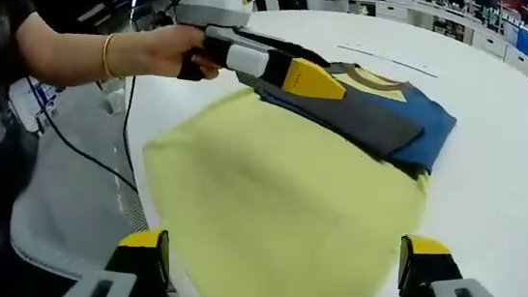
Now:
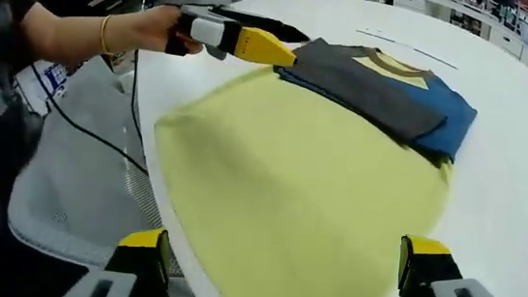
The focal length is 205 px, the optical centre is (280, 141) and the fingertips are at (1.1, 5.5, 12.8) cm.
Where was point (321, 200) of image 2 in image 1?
[301, 215]
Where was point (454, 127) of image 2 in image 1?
[433, 137]
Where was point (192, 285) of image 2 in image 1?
out of view
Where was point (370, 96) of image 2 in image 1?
[347, 112]
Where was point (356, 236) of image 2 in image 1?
[337, 247]
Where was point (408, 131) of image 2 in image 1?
[385, 145]
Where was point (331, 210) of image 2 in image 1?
[311, 224]
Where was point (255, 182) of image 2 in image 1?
[240, 199]
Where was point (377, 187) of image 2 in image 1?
[354, 201]
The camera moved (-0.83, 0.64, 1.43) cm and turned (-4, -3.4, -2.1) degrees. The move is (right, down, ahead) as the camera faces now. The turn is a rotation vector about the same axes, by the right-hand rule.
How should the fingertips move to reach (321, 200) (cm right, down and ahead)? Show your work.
Match in image 1: (301, 215)
Lens distortion: too large to triangulate
Depth ≈ 17.8 cm
Right of the camera ≈ 3.7 cm
Down from the camera ≈ 5.4 cm
Offset = (right, down, depth) - fingertips = (3.7, 5.4, 17.8) - (1.1, 5.5, 12.8) = (2.6, -0.1, 5.0) cm
Between the fingers? no
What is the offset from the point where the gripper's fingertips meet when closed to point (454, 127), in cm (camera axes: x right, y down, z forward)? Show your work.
Match in image 1: (433, 137)
Lens distortion: too large to triangulate
Depth ≈ 19.1 cm
Right of the camera ≈ 22.4 cm
Down from the camera ≈ -1.8 cm
Offset = (right, down, depth) - fingertips = (22.4, -1.8, 19.1) - (1.1, 5.5, 12.8) = (21.3, -7.3, 6.3) cm
Between the fingers? no
